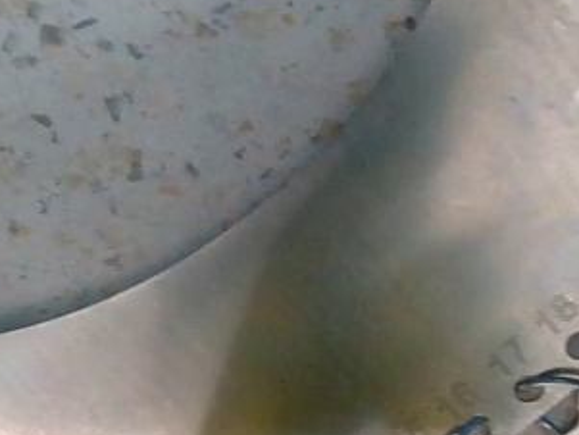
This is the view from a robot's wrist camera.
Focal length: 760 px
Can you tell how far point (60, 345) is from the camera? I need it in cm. 11.5 cm.
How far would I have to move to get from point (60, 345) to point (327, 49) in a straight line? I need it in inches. 2.3 in.
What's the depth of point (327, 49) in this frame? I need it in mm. 105 mm.
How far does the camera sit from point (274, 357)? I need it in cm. 11.4 cm.
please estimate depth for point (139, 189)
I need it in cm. 11.0 cm.
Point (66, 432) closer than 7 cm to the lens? No.
